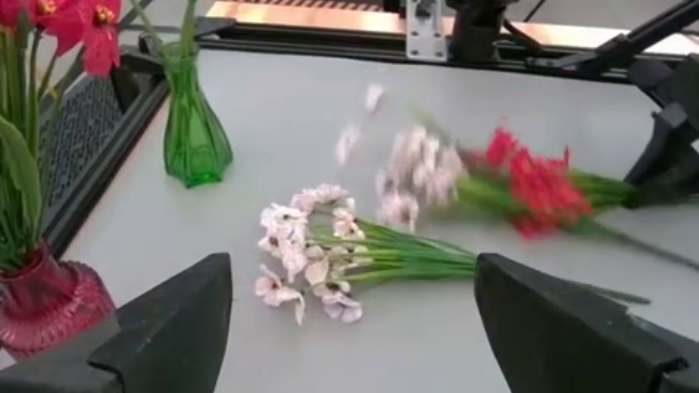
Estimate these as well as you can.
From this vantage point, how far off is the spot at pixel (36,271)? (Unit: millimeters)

The spot at pixel (36,271) has a depth from the camera of 221 millimeters.

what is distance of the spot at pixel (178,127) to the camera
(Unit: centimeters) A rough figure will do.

Looking through the camera, the spot at pixel (178,127) is about 42 centimeters away.

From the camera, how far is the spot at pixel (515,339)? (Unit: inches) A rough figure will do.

In this image, the depth of the spot at pixel (515,339) is roughly 4 inches.

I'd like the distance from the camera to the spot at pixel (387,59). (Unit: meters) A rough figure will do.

The spot at pixel (387,59) appears at a camera distance of 0.62 meters.

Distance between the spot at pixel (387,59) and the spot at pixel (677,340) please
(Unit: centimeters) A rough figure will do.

The spot at pixel (677,340) lies at a distance from the spot at pixel (387,59) of about 58 centimeters.

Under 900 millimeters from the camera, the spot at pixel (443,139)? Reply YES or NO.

YES

